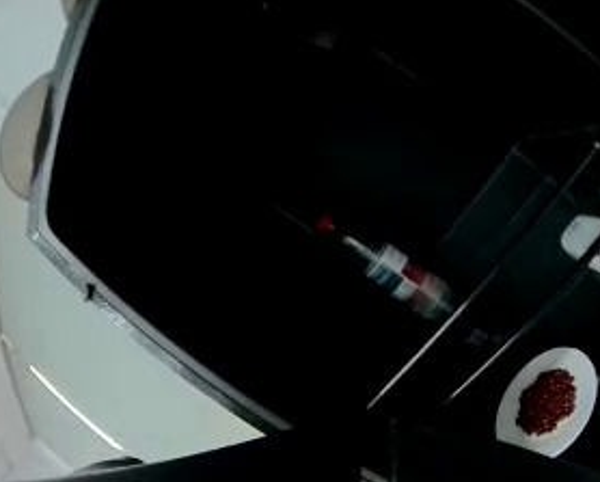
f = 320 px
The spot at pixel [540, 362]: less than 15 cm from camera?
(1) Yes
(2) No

2

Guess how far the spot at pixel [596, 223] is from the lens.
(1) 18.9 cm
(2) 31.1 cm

2

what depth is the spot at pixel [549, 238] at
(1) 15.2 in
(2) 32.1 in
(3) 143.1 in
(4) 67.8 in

1

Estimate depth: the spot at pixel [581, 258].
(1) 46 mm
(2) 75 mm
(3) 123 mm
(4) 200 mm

4

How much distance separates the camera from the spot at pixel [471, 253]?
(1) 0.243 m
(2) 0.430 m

2

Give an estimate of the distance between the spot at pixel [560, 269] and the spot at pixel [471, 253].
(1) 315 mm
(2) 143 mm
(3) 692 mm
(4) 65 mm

2

